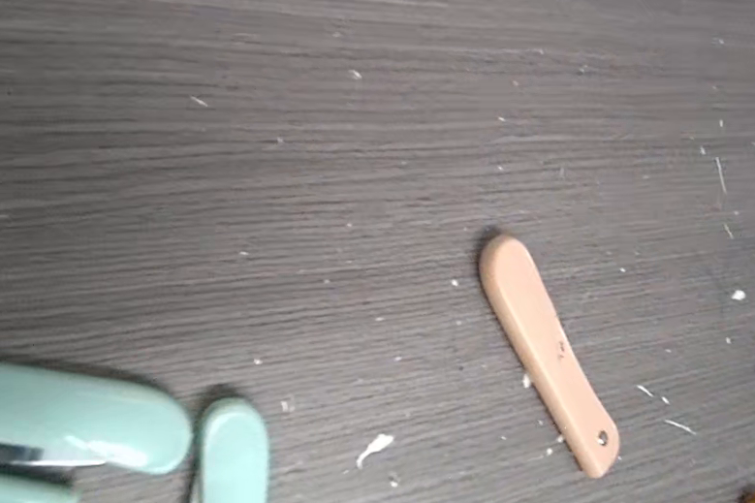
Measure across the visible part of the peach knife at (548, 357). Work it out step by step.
True span ≈ 10.3 cm
Opposite edges: (486, 232), (605, 472)
Span in pixels = √((605 - 486)² + (472 - 232)²) = 268 px
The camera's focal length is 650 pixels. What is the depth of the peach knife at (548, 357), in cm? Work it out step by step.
Distance = focal length · true span / span in pixels = 650 · 10.3 / 268 = 25.0 cm
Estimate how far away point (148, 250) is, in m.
0.204
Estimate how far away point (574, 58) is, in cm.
29.2
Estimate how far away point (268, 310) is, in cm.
21.9
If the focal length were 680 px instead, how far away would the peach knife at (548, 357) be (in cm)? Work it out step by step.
Distance = focal length · true span / span in pixels = 680 · 10.3 / 268 = 26.1 cm
